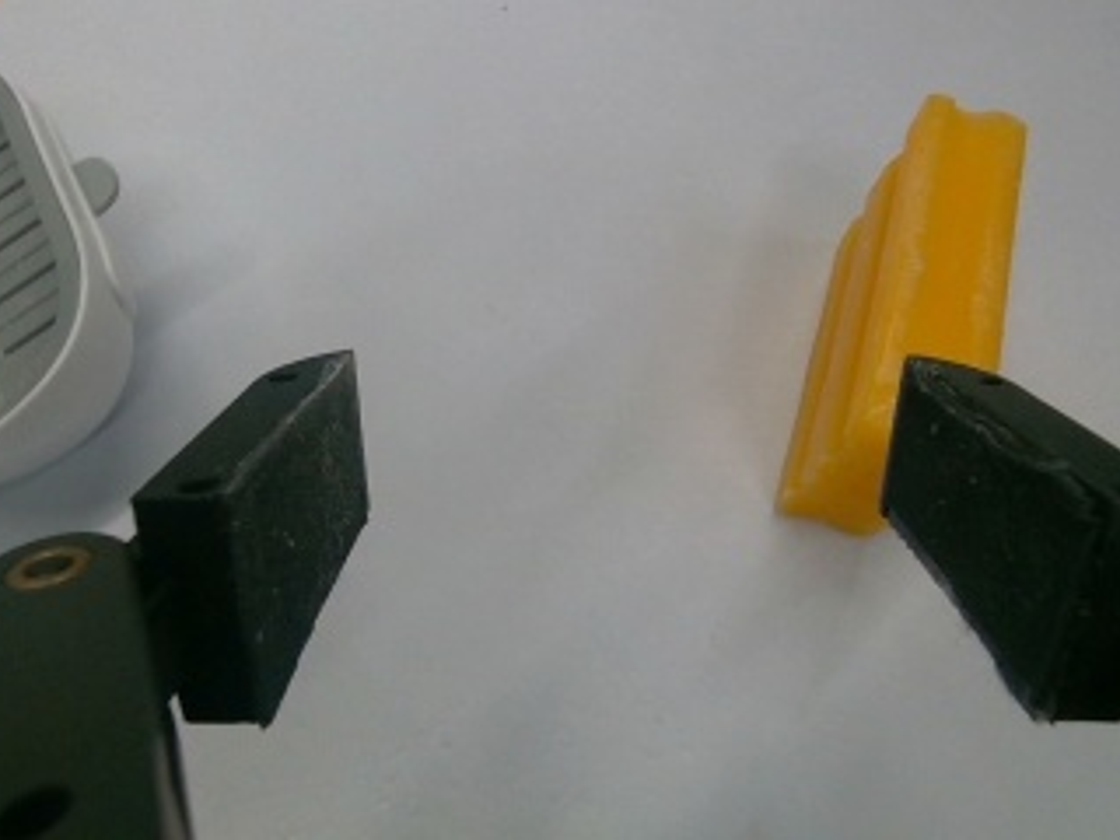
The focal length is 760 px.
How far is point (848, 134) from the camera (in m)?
0.294
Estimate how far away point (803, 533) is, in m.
0.228
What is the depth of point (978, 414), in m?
0.090
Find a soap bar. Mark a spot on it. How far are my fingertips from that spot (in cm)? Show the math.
Where the fingertips would meet: at (611, 387), depth ≈ 10.8 cm
Soap bar: at (901, 306), depth ≈ 18.0 cm
Ahead = object depth - fingertip depth = 18.0 - 10.8 = 7.2 cm
Right of the fingertips ≈ 7.2 cm
Down from the fingertips ≈ -2.2 cm
Distance = √(ahead² + right² + down²) = √(7.2² + 7.2² + (-2.2)²) = 10.4 cm
